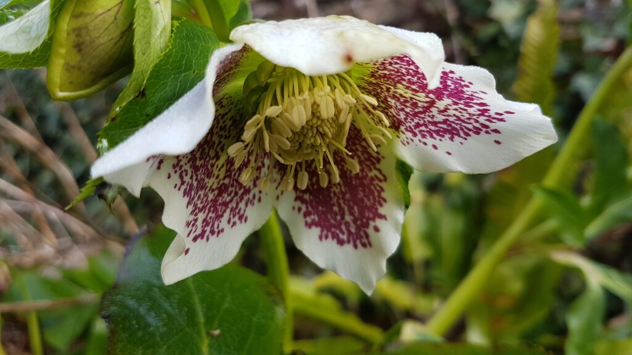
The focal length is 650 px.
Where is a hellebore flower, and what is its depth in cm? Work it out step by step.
Pixel: (316, 143)
Endpoints: (95, 174), (534, 105)
Span in pixels = sqrt((534 - 95)^2 + (174 - 105)^2) = 444 px
True span ≈ 6.8 cm
Distance from the camera = focal length * true span / span in pixels = 650 * 6.8 / 444 = 10.0 cm
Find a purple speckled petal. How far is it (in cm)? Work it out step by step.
Pixel: (454, 118)
Endpoints: (360, 85), (542, 148)
Span in pixels = sqrt((542 - 360)^2 + (148 - 85)^2) = 193 px
True span ≈ 2.8 cm
Distance from the camera = focal length * true span / span in pixels = 650 * 2.8 / 193 = 9.4 cm
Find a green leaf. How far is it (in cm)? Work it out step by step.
Pixel: (189, 308)
Endpoints: (103, 296), (283, 321)
Span in pixels = sqrt((283 - 103)^2 + (321 - 296)^2) = 182 px
True span ≈ 2.7 cm
Distance from the camera = focal length * true span / span in pixels = 650 * 2.7 / 182 = 9.6 cm
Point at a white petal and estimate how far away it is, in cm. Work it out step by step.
Pixel: (337, 45)
Endpoints: (231, 37), (443, 52)
Span in pixels = sqrt((443 - 231)^2 + (52 - 37)^2) = 213 px
True span ≈ 2.6 cm
Distance from the camera = focal length * true span / span in pixels = 650 * 2.6 / 213 = 7.9 cm
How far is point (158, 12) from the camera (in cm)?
8.3
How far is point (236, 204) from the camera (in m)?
0.100
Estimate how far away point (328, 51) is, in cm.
7.7
